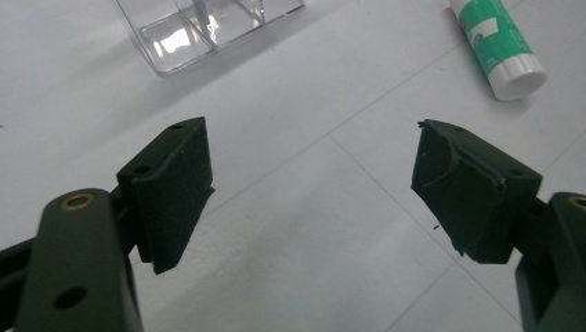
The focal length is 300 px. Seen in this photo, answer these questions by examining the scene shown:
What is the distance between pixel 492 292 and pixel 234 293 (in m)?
0.116

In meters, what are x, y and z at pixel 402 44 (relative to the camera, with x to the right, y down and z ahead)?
(0.077, -0.086, 0.211)

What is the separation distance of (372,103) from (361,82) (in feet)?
0.059

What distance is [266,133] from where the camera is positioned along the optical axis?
0.176 meters

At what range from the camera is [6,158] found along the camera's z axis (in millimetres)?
171

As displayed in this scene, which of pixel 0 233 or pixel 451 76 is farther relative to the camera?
pixel 451 76

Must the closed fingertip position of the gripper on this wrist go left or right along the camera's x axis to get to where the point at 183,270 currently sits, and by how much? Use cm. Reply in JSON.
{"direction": "left", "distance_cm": 5.6}

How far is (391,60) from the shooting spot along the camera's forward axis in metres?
0.204

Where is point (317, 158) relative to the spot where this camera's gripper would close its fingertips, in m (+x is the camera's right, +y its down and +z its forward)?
(0.009, 0.000, 0.060)

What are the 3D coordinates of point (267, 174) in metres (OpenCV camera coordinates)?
(-0.014, 0.005, 0.163)

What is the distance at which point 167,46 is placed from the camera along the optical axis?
8.46 inches

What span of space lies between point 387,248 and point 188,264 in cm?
9.4

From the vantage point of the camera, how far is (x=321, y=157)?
0.168 metres

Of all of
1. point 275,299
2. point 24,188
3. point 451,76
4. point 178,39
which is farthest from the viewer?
point 178,39

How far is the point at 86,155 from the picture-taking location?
17.1 cm

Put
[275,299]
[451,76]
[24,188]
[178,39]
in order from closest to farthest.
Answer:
1. [275,299]
2. [24,188]
3. [451,76]
4. [178,39]

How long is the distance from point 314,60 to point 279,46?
29 millimetres

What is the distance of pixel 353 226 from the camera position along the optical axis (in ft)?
0.487

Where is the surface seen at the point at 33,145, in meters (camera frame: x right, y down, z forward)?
(-0.152, -0.012, 0.175)

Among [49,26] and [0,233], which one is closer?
[0,233]

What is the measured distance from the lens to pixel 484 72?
0.186m

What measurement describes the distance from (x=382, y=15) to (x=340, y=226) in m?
0.169

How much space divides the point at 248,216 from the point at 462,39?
0.194m

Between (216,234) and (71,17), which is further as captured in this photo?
(71,17)

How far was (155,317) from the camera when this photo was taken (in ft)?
0.425

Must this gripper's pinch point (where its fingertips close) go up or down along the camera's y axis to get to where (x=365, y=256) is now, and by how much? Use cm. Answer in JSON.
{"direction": "down", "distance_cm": 4.7}

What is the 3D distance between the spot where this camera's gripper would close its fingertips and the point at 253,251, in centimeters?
6.2
